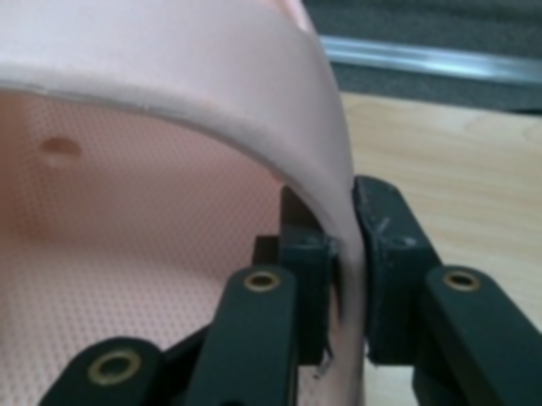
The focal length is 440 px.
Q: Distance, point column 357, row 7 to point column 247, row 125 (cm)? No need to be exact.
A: 140 cm.
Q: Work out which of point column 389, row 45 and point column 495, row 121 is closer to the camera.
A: Point column 495, row 121.
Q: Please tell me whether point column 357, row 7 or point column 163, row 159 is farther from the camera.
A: Point column 357, row 7.
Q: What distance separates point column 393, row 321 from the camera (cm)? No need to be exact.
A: 8 cm.
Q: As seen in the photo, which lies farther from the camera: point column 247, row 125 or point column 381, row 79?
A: Point column 381, row 79.
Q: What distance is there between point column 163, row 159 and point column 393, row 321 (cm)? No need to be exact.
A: 12 cm.
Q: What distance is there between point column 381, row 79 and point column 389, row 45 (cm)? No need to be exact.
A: 12 cm.
